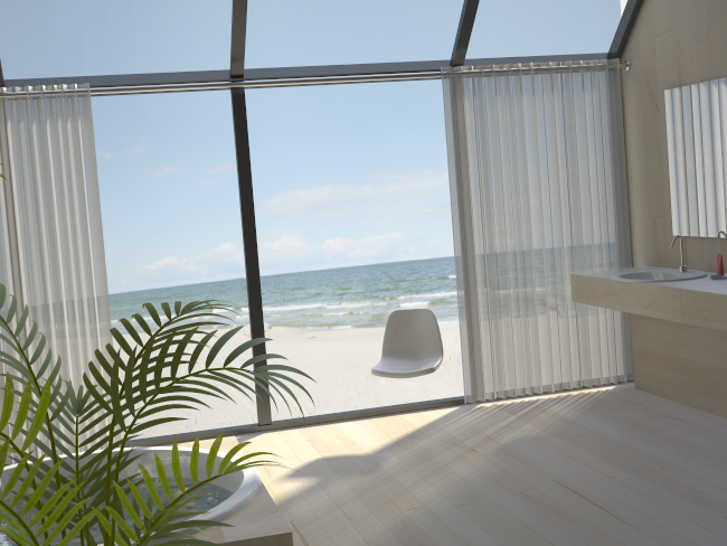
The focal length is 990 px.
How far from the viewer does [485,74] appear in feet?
19.9

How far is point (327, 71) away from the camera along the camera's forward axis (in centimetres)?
592

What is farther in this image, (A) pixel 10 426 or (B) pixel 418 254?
(B) pixel 418 254

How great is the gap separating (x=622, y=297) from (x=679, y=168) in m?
0.88

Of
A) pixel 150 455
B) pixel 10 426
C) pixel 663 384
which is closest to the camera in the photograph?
pixel 150 455

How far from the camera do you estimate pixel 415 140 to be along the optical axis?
16.3m

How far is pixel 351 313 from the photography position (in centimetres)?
1645

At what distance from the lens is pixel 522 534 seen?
3926 mm

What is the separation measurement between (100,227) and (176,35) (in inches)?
428

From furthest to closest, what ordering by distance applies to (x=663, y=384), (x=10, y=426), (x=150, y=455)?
(x=663, y=384)
(x=10, y=426)
(x=150, y=455)

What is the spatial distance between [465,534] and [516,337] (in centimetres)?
241

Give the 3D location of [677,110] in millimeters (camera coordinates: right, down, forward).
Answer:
(1835, -953, 5790)

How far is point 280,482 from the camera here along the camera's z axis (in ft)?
16.0

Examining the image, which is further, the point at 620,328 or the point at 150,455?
the point at 620,328

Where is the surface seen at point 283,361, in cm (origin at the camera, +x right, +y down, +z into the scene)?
(-132, 147, 1638)

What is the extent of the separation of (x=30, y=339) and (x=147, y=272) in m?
13.8

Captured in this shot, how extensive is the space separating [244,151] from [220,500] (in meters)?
2.16

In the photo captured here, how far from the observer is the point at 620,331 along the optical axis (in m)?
6.40

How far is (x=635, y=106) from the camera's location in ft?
20.6

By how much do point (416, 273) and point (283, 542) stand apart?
41.9ft

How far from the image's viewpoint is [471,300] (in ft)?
20.2

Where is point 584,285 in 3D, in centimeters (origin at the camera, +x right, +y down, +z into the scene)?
(134, 8, 604)
